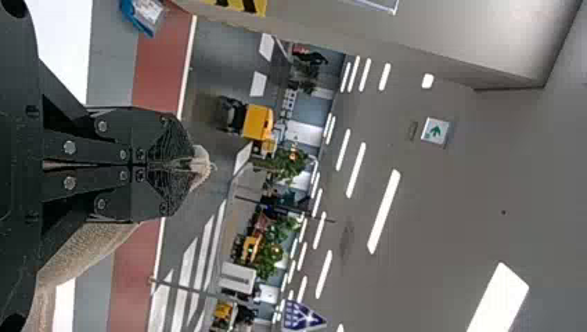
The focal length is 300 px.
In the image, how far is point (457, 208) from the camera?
256.1 cm

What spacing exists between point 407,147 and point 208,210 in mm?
3480

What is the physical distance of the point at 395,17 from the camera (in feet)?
6.162

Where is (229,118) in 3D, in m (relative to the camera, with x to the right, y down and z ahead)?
(-1.049, -0.757, 4.875)

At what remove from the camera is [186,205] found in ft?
13.069

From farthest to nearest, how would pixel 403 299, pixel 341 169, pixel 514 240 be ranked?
1. pixel 341 169
2. pixel 403 299
3. pixel 514 240

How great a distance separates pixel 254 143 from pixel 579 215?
787.3 centimetres

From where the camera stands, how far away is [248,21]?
233.1 cm

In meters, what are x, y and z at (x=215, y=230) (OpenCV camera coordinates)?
(-1.606, 1.345, 6.139)

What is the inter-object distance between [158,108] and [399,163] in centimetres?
311.3

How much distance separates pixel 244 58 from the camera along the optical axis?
523.3 centimetres

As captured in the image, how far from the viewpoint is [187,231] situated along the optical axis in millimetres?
4360

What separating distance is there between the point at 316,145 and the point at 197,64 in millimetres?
12383

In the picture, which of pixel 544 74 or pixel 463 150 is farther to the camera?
pixel 463 150

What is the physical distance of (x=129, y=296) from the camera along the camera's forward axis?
9.521 feet

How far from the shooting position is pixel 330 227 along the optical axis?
7881 millimetres

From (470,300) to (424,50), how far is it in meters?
1.794

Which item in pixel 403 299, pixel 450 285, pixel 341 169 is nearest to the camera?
pixel 450 285

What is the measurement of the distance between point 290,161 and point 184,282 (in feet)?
17.545

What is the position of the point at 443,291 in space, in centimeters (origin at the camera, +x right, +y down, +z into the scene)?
(124.9, 105.5, 247.6)

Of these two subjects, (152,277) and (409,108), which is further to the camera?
(409,108)

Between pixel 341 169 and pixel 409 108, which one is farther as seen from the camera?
pixel 341 169

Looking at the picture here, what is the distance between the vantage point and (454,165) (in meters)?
2.768
